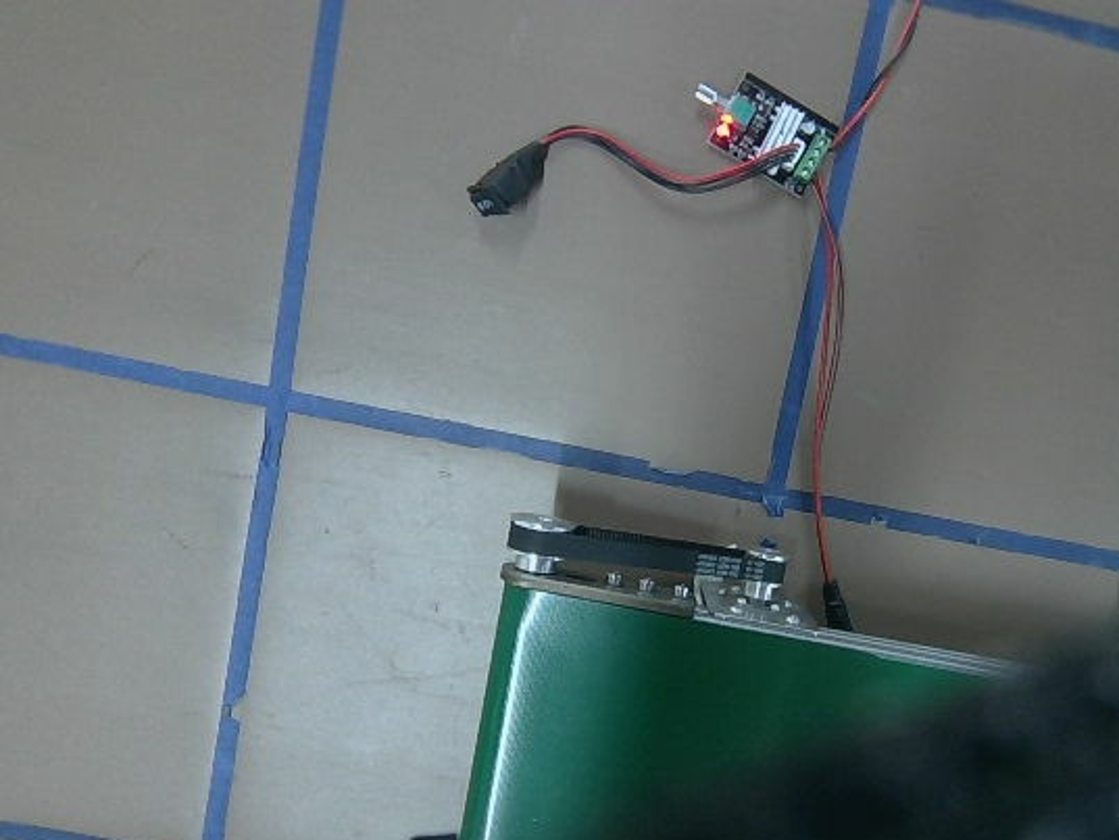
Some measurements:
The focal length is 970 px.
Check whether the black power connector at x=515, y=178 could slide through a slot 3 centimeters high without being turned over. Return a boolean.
true

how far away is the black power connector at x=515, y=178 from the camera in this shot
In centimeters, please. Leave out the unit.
42.9

